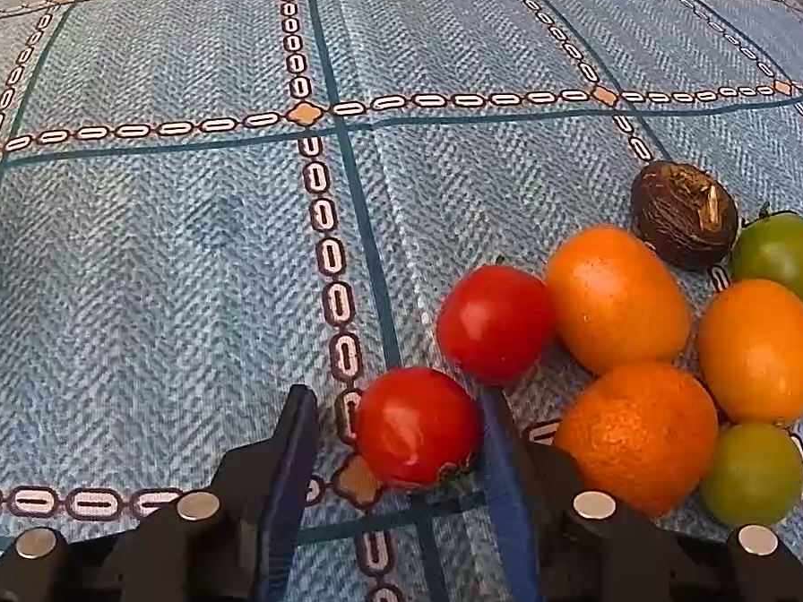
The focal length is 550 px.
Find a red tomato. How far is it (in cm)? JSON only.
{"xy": [417, 427], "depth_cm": 10.9}
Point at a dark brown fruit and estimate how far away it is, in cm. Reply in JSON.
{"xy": [686, 214], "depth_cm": 15.6}
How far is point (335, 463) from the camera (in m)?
0.122
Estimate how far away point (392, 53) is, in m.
0.221
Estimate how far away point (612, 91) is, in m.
0.223
